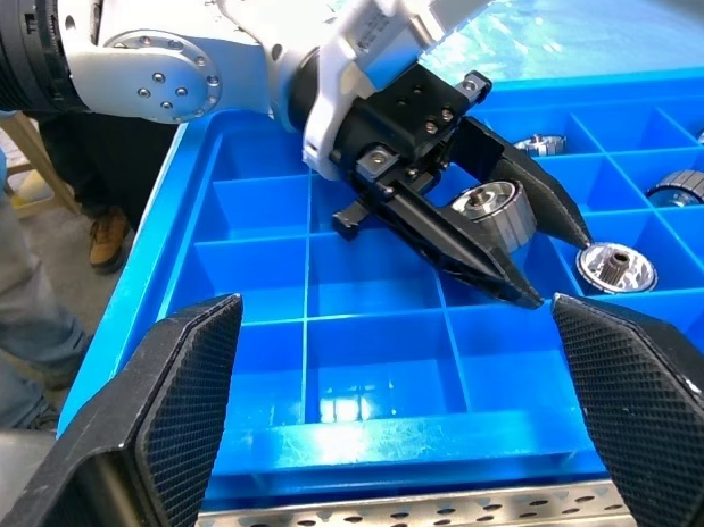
Q1. Find the depth of the spot at pixel [463, 223].
A1. Approx. 16.8 cm

Q2. Which is the closer of the two, the spot at pixel [239, 451] or the spot at pixel [613, 231]?
A2. The spot at pixel [239, 451]

Q3. What's the 3D distance the spot at pixel [250, 45] to the spot at pixel [463, 223]?
A3. Approx. 11.2 cm

Q4. Measure the spot at pixel [239, 451] to the spot at pixel [274, 245], straight line.
A4. Approx. 10.4 cm

Q5. In terms of distance to the camera, which is greater: the spot at pixel [290, 205] or the spot at pixel [274, 245]?
A5. The spot at pixel [290, 205]

Q6. Tell me the distance from the camera to the spot at pixel [140, 361].
A6. Approx. 6.8 cm

